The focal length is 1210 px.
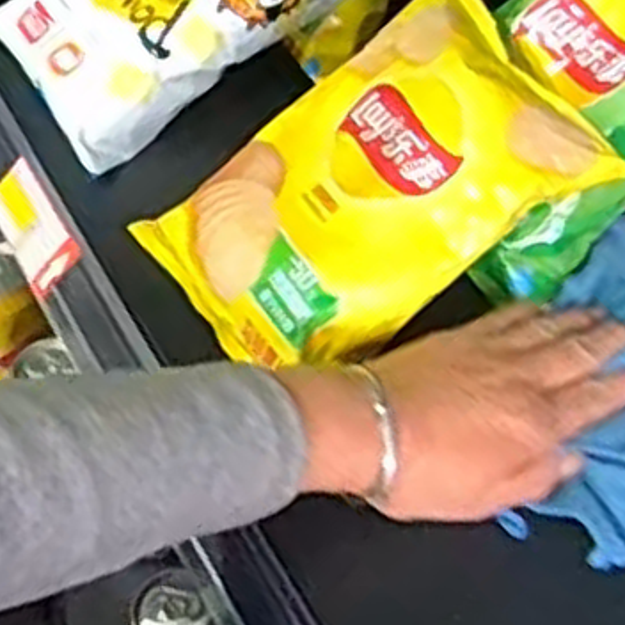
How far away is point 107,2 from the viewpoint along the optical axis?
2.344ft

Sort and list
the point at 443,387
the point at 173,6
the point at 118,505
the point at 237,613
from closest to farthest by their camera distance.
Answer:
the point at 118,505
the point at 443,387
the point at 237,613
the point at 173,6

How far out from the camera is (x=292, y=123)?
64.5cm

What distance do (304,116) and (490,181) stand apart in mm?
123

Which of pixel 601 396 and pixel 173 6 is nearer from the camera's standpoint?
pixel 601 396

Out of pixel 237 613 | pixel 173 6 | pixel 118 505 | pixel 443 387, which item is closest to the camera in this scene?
pixel 118 505

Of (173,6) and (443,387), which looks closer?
(443,387)

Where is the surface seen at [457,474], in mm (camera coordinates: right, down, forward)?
(63, 70, 533)

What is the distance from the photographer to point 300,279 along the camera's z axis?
22.85 inches

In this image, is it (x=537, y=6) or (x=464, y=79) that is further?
(x=537, y=6)

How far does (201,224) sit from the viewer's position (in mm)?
632

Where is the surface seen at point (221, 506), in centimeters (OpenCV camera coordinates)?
(-3.6, 7.7, 48.5)

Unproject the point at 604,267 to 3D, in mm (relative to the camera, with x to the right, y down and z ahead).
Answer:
(157, -24, 647)

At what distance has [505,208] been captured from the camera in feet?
1.86

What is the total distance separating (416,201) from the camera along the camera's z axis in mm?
576

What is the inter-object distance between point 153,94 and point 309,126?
113 mm

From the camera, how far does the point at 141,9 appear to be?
70.0 cm

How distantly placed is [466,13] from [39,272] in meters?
0.28

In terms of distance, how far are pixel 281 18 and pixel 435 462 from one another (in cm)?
30.7

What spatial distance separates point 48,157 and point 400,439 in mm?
314

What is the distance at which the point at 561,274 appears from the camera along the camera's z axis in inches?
24.76

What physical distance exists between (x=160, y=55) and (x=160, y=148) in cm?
6.2

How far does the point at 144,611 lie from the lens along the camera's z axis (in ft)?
2.59
